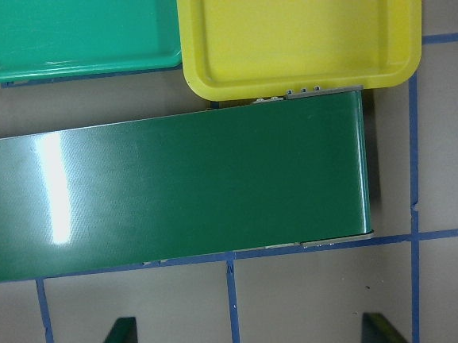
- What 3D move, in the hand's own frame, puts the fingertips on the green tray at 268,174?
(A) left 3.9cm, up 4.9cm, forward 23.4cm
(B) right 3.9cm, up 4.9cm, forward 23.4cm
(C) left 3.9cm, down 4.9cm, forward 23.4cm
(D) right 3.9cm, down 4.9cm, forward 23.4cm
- (B)
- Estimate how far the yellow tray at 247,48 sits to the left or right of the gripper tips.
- right 1.9cm
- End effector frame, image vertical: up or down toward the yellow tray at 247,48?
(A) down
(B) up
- (B)
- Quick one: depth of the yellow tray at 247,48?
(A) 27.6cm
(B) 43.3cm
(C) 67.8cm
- (B)
